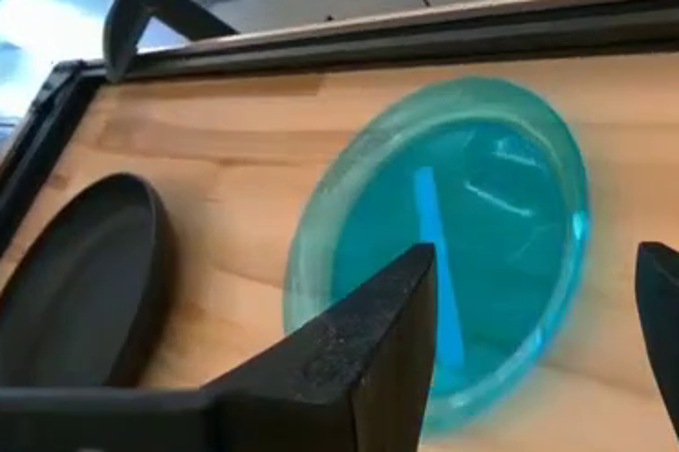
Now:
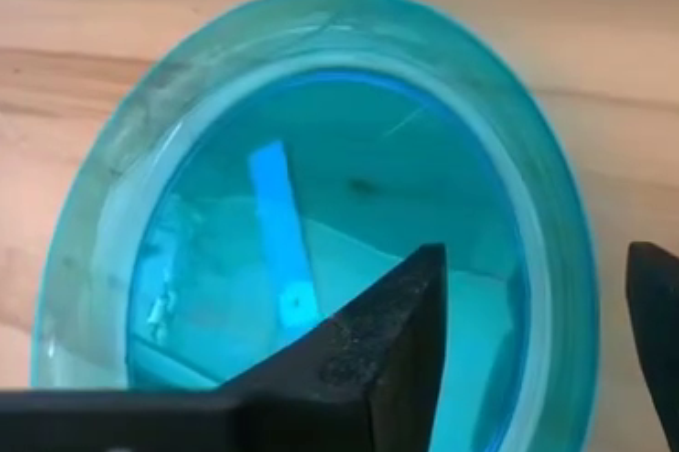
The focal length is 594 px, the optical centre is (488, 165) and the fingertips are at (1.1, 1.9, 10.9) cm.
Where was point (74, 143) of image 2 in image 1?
[310, 178]
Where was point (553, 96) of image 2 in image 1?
[580, 125]
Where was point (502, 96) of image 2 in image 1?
[552, 128]
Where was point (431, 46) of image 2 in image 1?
[515, 106]
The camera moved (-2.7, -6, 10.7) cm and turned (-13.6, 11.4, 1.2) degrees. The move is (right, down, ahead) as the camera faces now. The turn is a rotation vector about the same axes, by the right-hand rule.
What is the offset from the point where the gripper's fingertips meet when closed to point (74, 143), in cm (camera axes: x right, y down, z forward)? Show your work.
Same point in image 1: (310, 178)
Lens distortion: small
With the camera's turn undone = (310, 178) rotated by (13.6, -11.4, -1.2) degrees = (163, 35)
Shift in y = 35 − 143 = -108 px
Pixels from centre = 35 − 165 = -130 px
Depth = (focal length × move down − pixels from centre × move ahead) ÷ shift = (594 × (-6) − (-130) × 10.7) ÷ (-108) = (-3564 − (-1391)) ÷ (-108) = -2173 ÷ (-108) = 20.1 cm
Right of the camera ≈ -14.2 cm
Down from the camera ≈ -0.7 cm
From the fingertips = (right, down, depth) − fingertips = (-14.2, -0.7, 20.1) − (1.1, 1.9, 10.9) = (-15.3, -2.6, 9.2) cm
Would the fingertips close on that exact spot? no
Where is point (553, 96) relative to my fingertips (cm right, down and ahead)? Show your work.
Same point in image 1: (580, 125)
Lens distortion: small
With the camera's turn undone = (580, 125) rotated by (13.6, -11.4, -1.2) degrees = (460, -22)
Shift in y = -22 − 96 = -118 px
Pixels from centre = -22 − 165 = -187 px
Depth = (focal length × move down − pixels from centre × move ahead) ÷ shift = (594 × (-6) − (-187) × 10.7) ÷ (-118) = (-3564 − (-2000.9)) ÷ (-118) = -1563.1 ÷ (-118) = 13.2 cm
Right of the camera = (x − centre x) × depth ÷ focal length = (553 − 488) × 13.2 ÷ 594 = 1.4 cm
Down from the camera = (y − centre y) × depth ÷ focal length = (96 − 165) × 13.2 ÷ 594 = -1.5 cm
From the fingertips = (right, down, depth) − fingertips = (1.4, -1.5, 13.2) − (1.1, 1.9, 10.9) = (0.3, -3.4, 2.3) cm
Would the fingertips close on that exact spot? no
